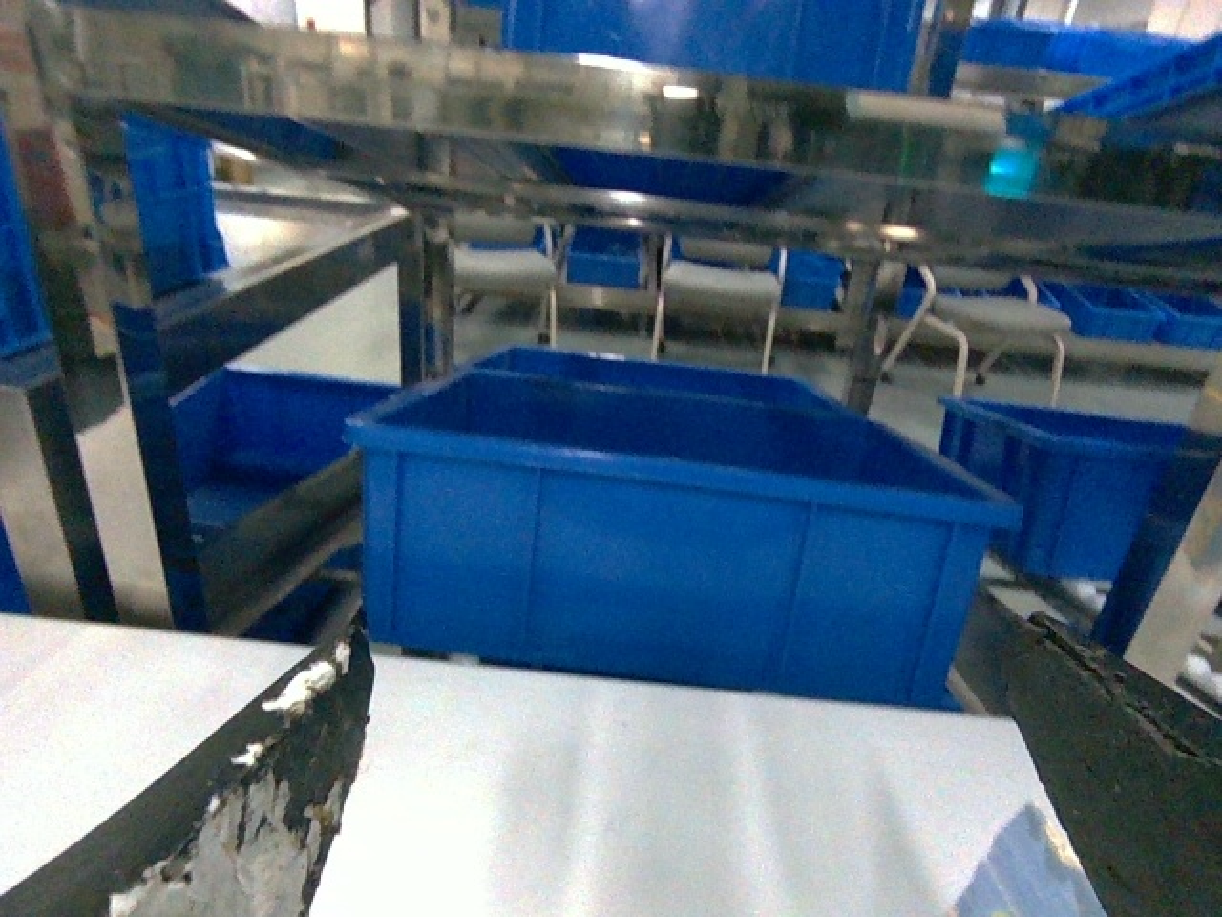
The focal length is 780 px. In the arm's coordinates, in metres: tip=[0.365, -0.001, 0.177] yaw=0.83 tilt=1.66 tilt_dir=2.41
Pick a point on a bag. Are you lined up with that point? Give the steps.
Bag: at (1032, 885)
Where the gripper would land if lowered straight down: below the image
Error right in the image ≈ 0.124 m
Error up in the image ≈ 0.069 m
Image right, in the arm's axes = (cos(yaw), sin(yaw)) = (cos(0.83), sin(0.83)) = (0.675, 0.738)
Image up, in the arm's axes = (-sin(yaw), cos(yaw)) = (-0.738, 0.675)
Move = error right × image right + error up × image up = 0.124 × (0.675, 0.738) + 0.069 × (-0.738, 0.675) = (0.033, 0.138) m
Target = tip + move = (0.365, -0.001) + (0.033, 0.138) = (0.398, 0.137) m
Length of the move = √(0.033² + 0.138²) = 0.142 m
Lined up (within 0.02 m)? 0.142 ≥ 0.02, so no
